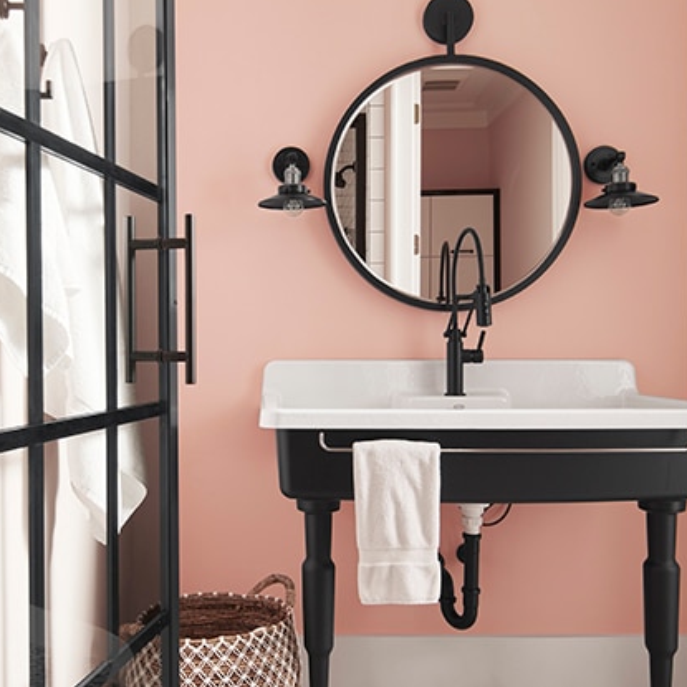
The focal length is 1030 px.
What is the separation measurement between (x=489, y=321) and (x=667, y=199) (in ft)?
2.38

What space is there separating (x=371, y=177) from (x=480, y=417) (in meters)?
0.95

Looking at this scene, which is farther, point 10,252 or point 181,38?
point 181,38

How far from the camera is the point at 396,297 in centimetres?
301

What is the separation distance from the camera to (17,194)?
1.40 meters

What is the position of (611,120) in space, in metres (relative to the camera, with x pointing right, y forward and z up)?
(0.78, 3.07, 0.65)

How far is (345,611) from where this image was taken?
121 inches

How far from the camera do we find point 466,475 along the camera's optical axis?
7.88 feet

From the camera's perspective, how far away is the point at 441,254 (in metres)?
3.01

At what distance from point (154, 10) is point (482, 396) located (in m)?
1.46

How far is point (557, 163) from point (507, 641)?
4.62 ft

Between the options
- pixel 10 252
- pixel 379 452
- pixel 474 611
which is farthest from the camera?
pixel 474 611

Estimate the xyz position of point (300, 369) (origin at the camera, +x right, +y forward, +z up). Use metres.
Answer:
(-0.13, 3.01, -0.08)

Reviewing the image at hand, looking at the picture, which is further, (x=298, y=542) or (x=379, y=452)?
(x=298, y=542)

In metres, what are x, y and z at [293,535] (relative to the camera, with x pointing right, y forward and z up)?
(-0.15, 3.06, -0.57)

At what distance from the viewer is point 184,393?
3032 millimetres

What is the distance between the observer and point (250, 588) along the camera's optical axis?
10.0ft

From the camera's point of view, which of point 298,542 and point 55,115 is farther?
point 298,542

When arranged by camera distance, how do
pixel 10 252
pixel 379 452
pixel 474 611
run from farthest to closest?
1. pixel 474 611
2. pixel 379 452
3. pixel 10 252

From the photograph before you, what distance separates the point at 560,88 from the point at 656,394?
3.08 feet

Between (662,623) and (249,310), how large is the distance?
1.38 meters

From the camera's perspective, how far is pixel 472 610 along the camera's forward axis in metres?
2.74

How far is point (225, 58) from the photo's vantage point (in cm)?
301
